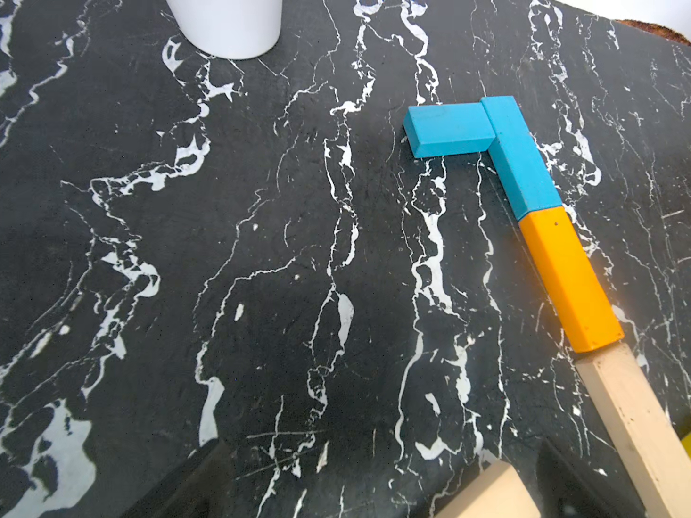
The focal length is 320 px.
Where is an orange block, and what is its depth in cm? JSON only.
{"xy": [580, 301], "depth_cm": 19.1}
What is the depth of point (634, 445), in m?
0.169
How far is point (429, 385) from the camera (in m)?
0.171
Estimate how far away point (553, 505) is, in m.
0.088
